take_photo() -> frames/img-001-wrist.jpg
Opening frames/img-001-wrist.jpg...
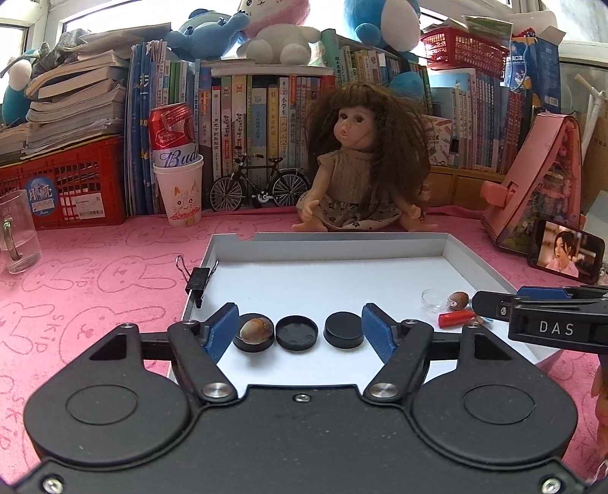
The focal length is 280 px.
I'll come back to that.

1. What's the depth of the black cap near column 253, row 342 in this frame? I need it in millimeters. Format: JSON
{"estimate_mm": 189}
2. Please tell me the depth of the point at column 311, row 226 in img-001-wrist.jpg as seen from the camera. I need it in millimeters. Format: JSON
{"estimate_mm": 384}
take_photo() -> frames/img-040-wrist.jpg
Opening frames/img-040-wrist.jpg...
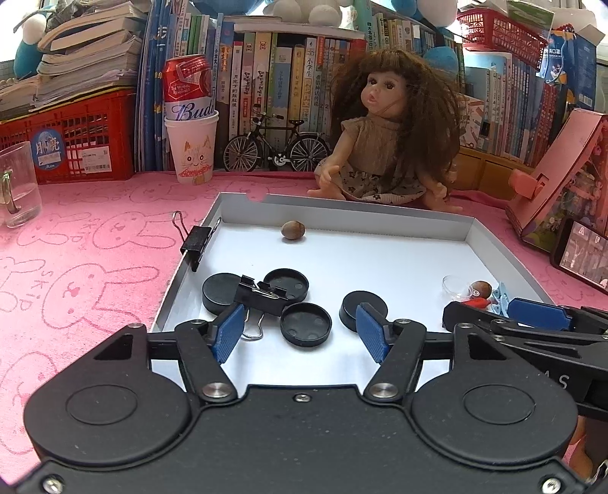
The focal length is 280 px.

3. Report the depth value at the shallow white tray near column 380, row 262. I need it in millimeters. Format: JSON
{"estimate_mm": 261}
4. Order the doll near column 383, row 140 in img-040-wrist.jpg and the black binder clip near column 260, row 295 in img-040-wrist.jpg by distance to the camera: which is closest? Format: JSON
{"estimate": "black binder clip"}
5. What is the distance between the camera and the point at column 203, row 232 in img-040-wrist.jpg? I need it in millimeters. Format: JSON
{"estimate_mm": 206}
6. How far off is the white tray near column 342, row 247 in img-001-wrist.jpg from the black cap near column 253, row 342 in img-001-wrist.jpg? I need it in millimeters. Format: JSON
{"estimate_mm": 175}
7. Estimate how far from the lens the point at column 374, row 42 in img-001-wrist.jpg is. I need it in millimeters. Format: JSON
{"estimate_mm": 442}
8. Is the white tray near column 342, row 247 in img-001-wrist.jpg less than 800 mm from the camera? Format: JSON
{"estimate": true}
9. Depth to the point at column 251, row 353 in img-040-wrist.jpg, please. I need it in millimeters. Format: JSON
{"estimate_mm": 161}
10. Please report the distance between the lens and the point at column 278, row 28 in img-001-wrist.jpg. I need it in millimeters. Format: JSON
{"estimate_mm": 429}
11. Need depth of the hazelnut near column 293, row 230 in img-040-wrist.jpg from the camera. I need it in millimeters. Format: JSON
{"estimate_mm": 271}
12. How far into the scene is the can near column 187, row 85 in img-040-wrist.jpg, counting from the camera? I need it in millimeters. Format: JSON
{"estimate_mm": 300}
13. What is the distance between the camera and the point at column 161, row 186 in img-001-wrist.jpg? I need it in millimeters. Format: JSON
{"estimate_mm": 374}
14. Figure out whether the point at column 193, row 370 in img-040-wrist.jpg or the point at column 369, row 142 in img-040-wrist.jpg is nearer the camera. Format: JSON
{"estimate": "point at column 193, row 370 in img-040-wrist.jpg"}
